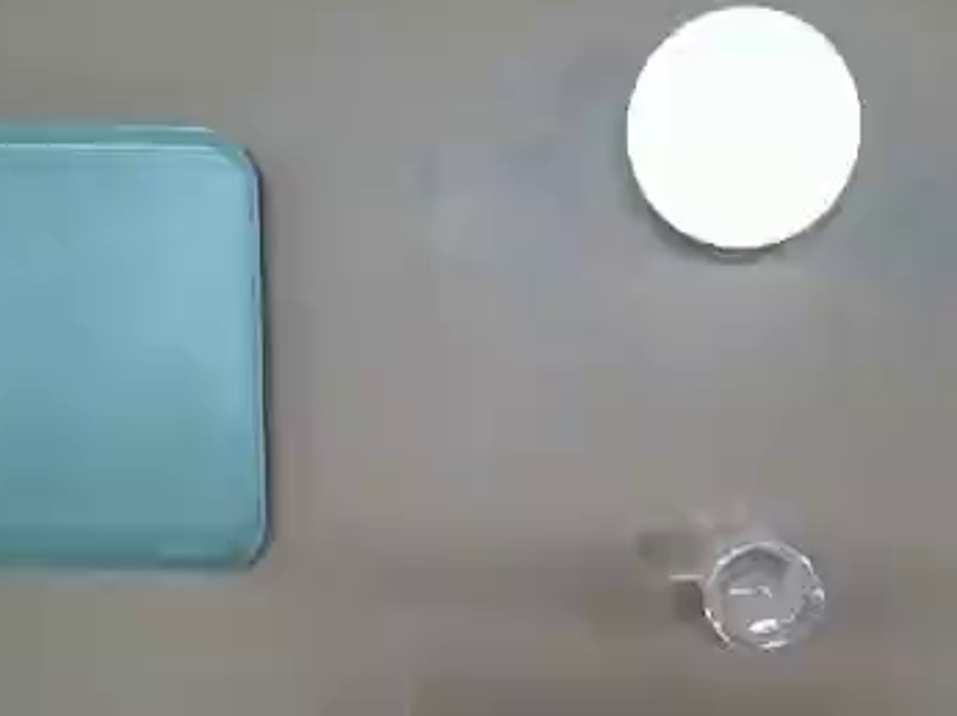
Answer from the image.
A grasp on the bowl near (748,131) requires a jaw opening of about 120 mm.
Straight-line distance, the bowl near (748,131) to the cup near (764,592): 258 mm.
